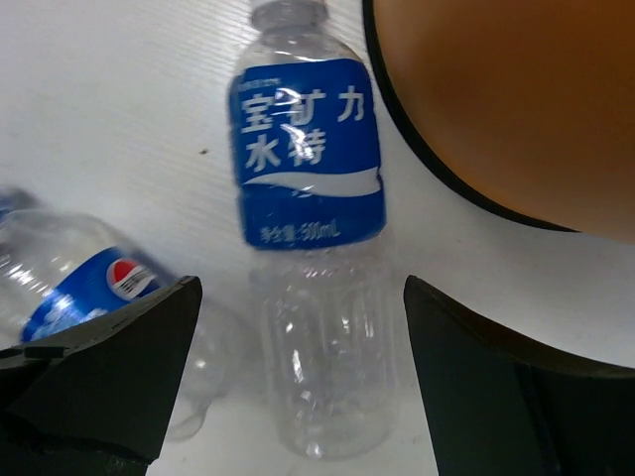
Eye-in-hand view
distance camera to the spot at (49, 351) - 78mm
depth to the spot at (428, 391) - 121mm
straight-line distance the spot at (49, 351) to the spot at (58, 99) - 171mm
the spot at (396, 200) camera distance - 203mm
